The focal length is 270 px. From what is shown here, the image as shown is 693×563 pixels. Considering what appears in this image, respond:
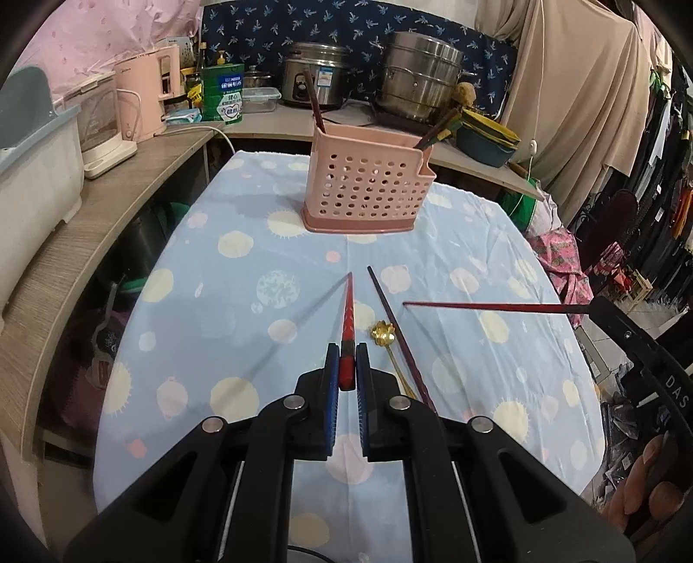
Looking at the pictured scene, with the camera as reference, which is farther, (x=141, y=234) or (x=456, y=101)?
(x=456, y=101)

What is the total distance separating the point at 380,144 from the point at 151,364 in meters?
0.36

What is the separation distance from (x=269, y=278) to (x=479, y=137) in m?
0.80

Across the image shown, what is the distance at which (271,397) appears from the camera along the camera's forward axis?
0.22m

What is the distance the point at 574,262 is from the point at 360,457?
3.618 ft

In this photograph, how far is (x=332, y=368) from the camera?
0.326 feet

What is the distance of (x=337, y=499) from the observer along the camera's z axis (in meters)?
0.17

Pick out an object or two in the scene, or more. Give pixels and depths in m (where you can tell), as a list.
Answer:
- red chopstick (348, 316)
- dark chopstick (401, 336): 0.290 m
- table (225, 312): 0.267 m
- pink kettle (150, 98)
- pink perforated utensil basket (366, 191): 0.348 m
- wooden counter (87, 243)

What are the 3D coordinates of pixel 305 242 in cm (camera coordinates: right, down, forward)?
(-5.8, -5.3, 35.9)

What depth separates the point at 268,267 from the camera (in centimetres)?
31.7

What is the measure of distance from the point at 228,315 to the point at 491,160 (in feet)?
3.00

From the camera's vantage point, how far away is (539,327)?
1.123 ft

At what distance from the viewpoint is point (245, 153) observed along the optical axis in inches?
20.56

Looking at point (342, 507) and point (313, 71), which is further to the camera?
point (313, 71)

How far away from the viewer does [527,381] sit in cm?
27.5

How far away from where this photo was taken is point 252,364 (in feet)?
0.78

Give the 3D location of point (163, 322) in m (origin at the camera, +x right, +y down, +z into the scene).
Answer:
(-0.202, 0.046, 0.240)

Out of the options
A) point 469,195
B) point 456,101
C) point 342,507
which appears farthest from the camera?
point 456,101
